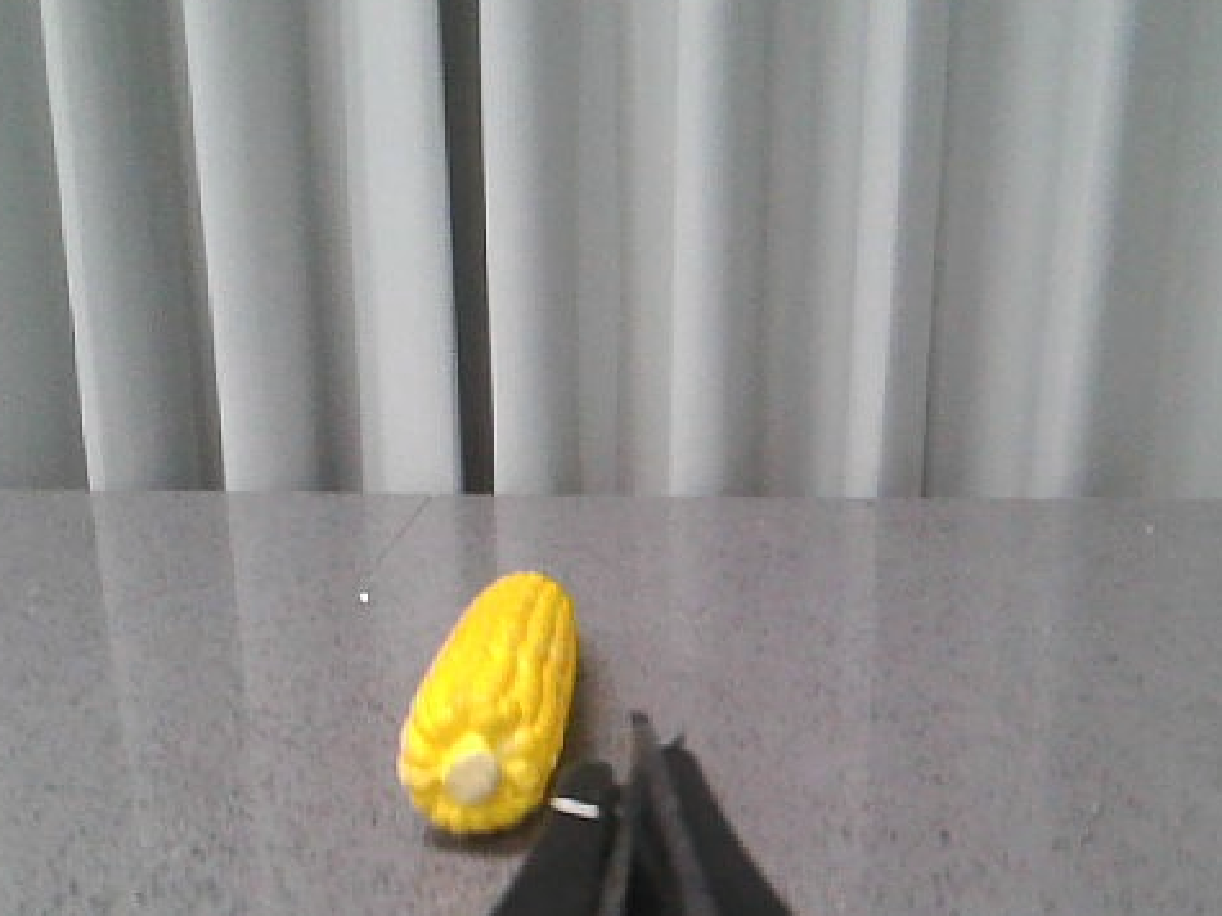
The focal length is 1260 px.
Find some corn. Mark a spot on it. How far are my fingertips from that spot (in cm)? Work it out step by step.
Where the fingertips would meet: pixel (644, 855), depth ≈ 11.7 cm
Corn: pixel (492, 703), depth ≈ 36.6 cm
Ahead = object depth - fingertip depth = 36.6 - 11.7 = 24.9 cm
Right of the fingertips ≈ -3.8 cm
Down from the fingertips ≈ 2.5 cm
Distance = √(ahead² + right² + down²) = √(24.9² + (-3.8)² + 2.5²) = 25.3 cm
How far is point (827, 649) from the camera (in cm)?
53.0
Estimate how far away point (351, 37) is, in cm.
75.1
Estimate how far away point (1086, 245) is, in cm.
73.9
